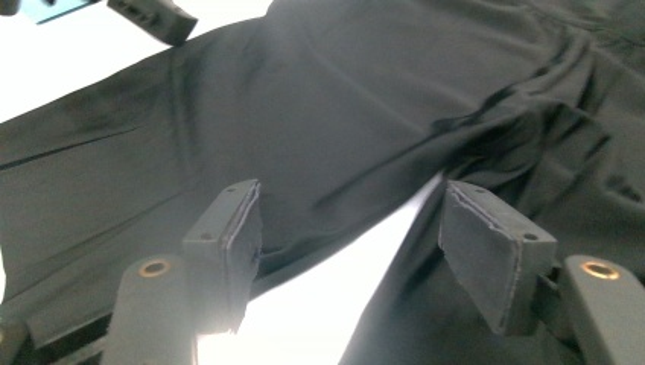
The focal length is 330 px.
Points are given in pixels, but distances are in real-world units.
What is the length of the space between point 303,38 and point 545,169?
17.6 cm

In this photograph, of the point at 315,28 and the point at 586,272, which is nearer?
the point at 586,272

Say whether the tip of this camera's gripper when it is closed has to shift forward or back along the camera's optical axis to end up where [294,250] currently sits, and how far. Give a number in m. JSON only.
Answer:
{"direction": "forward", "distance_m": 0.040}

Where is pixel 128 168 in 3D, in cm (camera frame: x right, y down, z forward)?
(-10.9, -0.8, 18.5)

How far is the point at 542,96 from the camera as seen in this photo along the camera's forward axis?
0.630ft

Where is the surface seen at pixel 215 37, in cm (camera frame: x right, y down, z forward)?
(-8.1, -10.9, 24.9)

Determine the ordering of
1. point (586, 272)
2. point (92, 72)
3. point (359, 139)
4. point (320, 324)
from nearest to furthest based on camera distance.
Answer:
point (586, 272) → point (320, 324) → point (359, 139) → point (92, 72)

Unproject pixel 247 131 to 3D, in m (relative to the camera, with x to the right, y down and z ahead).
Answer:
(-0.044, -0.030, 0.194)

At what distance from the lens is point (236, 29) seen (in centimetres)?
25.3

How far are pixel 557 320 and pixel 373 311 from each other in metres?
0.082

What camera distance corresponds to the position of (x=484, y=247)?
0.078m

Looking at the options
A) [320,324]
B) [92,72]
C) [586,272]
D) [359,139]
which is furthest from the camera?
[92,72]

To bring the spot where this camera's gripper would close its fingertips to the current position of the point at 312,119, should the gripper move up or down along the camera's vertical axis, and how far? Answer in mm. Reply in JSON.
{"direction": "up", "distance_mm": 44}

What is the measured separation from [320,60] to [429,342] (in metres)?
0.181

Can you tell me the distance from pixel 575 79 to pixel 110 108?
0.291 m

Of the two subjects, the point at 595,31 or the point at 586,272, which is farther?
the point at 595,31

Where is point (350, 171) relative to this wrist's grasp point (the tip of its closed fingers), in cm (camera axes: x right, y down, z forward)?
(0.6, -1.2, 6.1)

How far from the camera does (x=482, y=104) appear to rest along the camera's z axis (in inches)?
7.59

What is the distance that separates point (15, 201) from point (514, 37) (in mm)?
321

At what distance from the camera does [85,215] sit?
0.560 ft

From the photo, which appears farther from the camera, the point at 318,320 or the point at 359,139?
the point at 359,139

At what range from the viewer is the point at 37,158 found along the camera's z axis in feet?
0.637

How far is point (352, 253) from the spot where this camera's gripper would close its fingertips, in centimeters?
4.5

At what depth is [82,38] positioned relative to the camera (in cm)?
26.0

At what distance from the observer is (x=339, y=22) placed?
248 millimetres

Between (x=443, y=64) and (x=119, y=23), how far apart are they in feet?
0.843

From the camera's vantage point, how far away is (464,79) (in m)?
0.205
